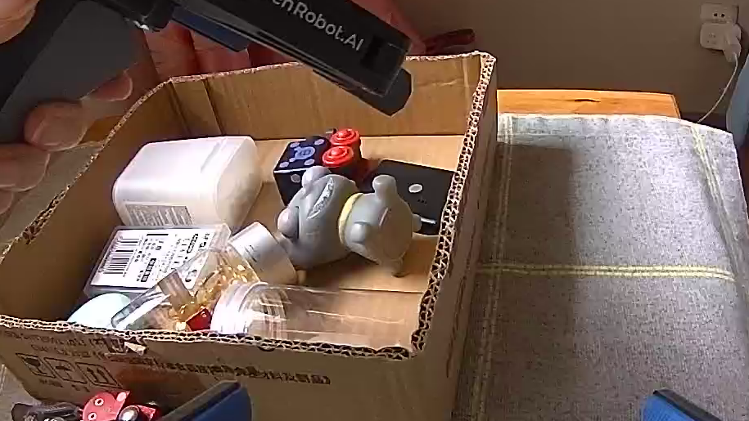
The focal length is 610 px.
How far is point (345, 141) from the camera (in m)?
0.376
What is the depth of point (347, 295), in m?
0.314
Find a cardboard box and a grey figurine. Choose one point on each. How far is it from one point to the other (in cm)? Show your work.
Cardboard box: pixel (390, 399), depth ≈ 22.3 cm
Grey figurine: pixel (327, 222), depth ≈ 30.5 cm
Gap in the image plane ≈ 8.0 cm
Depth gap = 30.5 - 22.3 = 8.2 cm
Distance = √(gap in the image plane² + depth gap²) = √(8.0² + 8.2²) = 11.5 cm
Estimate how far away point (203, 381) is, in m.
0.237
